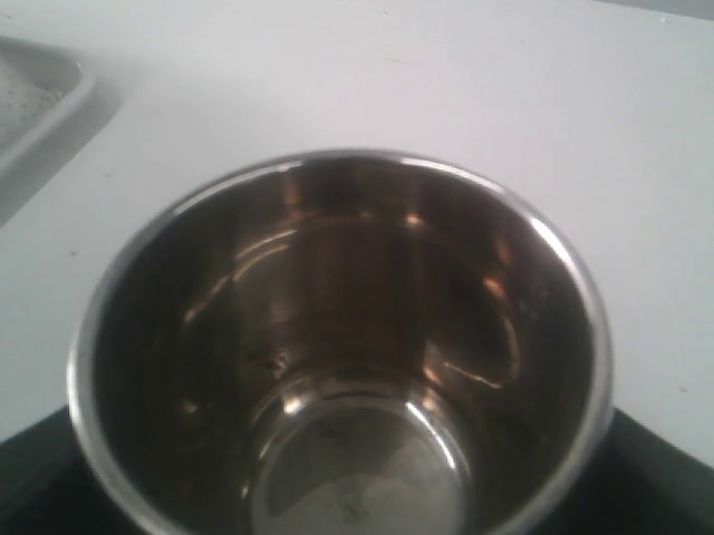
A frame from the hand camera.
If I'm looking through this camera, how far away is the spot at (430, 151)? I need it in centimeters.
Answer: About 25.9 centimeters
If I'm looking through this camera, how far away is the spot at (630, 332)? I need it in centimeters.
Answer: About 19.2 centimeters
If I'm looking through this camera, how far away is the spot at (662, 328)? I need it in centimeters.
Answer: About 19.5 centimeters
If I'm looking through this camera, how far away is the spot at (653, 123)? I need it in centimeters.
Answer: About 29.6 centimeters
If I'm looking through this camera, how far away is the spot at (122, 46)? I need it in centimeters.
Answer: About 30.7 centimeters
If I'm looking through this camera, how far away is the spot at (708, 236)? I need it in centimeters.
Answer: About 23.3 centimeters
